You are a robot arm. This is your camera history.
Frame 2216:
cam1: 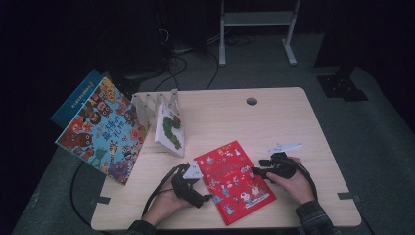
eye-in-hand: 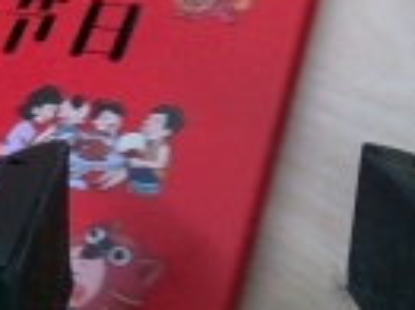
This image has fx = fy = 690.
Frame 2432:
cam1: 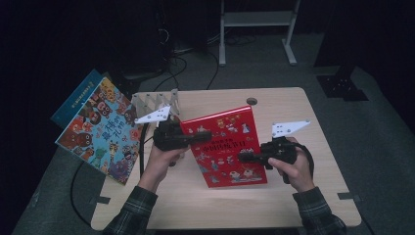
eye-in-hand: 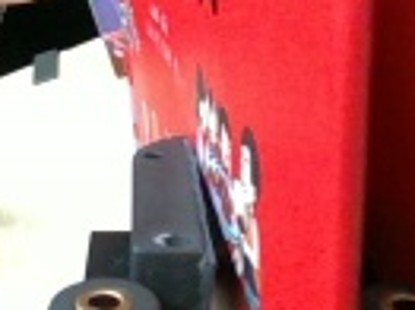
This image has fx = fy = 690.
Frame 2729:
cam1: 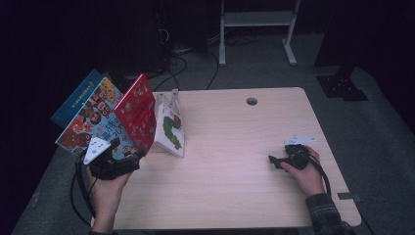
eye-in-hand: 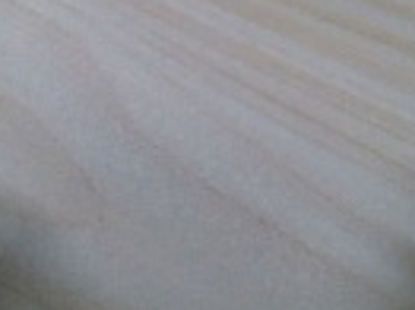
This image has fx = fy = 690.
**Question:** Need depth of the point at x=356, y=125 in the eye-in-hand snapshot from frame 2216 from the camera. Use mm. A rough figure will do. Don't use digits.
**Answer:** One hundred thirty-six millimetres

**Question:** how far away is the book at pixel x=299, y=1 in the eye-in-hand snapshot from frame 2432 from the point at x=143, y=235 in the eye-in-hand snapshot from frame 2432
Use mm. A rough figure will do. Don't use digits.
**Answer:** Thirty-six millimetres

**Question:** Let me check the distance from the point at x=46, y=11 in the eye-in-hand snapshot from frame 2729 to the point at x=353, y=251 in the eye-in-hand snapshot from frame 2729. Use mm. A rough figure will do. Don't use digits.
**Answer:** Sixty-nine millimetres

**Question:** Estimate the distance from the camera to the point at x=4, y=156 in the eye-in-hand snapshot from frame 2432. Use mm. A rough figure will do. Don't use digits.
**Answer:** Four hundred fifty-eight millimetres

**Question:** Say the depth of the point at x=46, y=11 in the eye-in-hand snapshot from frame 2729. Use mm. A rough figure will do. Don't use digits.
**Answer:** One hundred twenty-six millimetres

